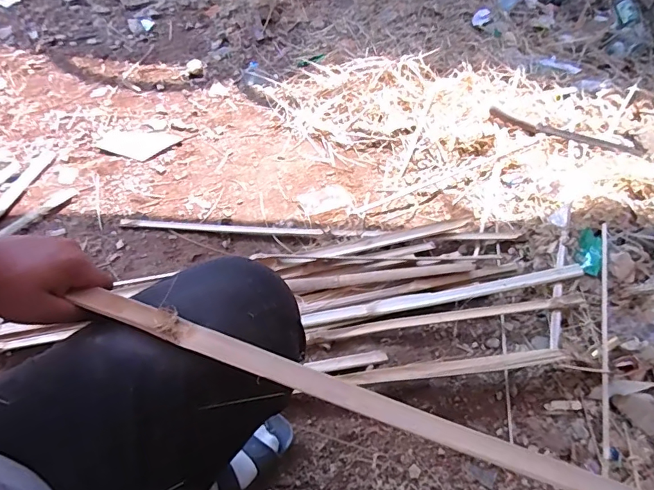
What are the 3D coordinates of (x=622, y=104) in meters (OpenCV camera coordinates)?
(0.846, -0.401, 1.322)

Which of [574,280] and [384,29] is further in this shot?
[384,29]

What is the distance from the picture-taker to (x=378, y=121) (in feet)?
4.156

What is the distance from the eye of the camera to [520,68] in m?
1.390

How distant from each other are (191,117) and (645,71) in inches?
56.74

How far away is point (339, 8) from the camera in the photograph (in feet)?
5.522

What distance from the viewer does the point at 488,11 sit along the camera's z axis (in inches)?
63.98

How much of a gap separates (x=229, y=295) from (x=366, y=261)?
21.64 inches

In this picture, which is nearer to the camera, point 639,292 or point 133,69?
point 639,292

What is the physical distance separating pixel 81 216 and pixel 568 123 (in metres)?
1.248

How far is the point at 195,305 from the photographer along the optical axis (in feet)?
1.479

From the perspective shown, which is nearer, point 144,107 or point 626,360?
point 626,360

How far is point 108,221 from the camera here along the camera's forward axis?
101.8 cm

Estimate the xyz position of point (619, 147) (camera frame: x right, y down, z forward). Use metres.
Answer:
(0.753, -0.251, 1.192)

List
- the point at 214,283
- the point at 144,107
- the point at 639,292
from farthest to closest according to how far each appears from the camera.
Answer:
the point at 144,107 → the point at 639,292 → the point at 214,283

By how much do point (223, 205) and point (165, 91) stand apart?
485mm

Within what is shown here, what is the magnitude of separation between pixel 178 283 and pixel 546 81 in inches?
51.94

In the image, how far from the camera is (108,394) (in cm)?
39.5

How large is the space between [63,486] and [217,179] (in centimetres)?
85.1

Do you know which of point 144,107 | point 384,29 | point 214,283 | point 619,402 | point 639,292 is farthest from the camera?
point 384,29

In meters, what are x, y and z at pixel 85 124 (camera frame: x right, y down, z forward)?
(-0.626, -0.311, 1.206)

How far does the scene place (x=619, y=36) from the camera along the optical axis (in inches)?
62.51

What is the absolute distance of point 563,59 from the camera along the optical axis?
4.945 feet
